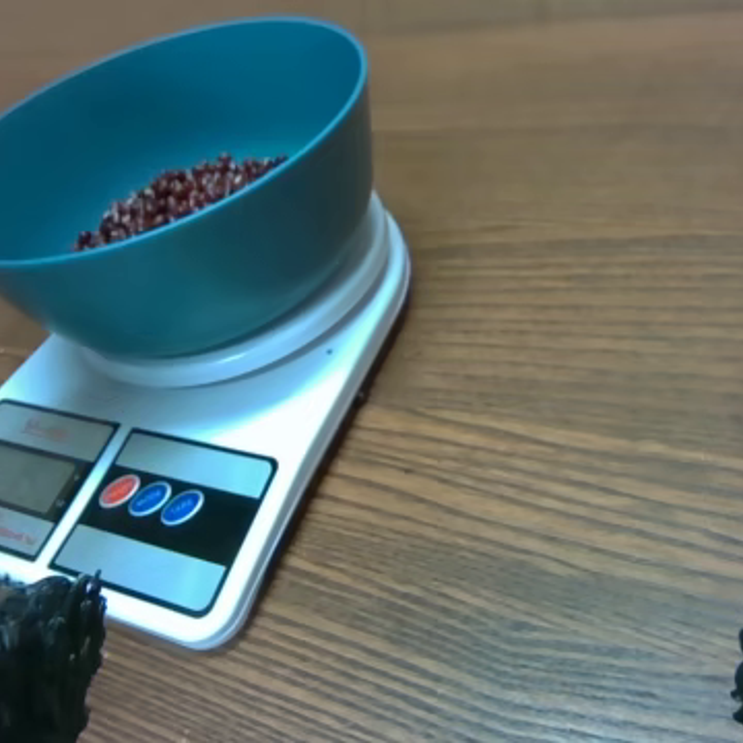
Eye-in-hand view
Question: The bowl near (246, 89), left or right of the fingertips, and how much?
Answer: Left 8.8 centimeters.

Question: tcp to the scale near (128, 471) along the approach axis, how far
Answer: 13.2 centimeters.

Question: wrist camera: gripper needs up or down to point at the bowl near (246, 89)?
Answer: Up.

